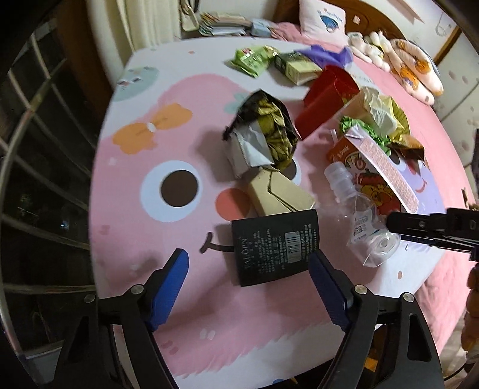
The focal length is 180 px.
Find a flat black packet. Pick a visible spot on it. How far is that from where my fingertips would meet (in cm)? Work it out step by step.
Where the fingertips would meet: at (247, 251), depth ≈ 13.1 cm
Flat black packet: at (275, 246), depth ≈ 15.0 cm
Ahead = object depth - fingertip depth = 15.0 - 13.1 = 1.9 cm
Right of the fingertips ≈ 2.4 cm
Down from the fingertips ≈ 0.2 cm
Total distance = √(ahead² + right² + down²) = √(1.9² + 2.4² + 0.2²) = 3.1 cm
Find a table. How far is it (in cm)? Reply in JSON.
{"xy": [125, 209], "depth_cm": 16.8}
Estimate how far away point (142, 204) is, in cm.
17.3
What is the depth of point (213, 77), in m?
0.260
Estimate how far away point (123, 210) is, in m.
0.168
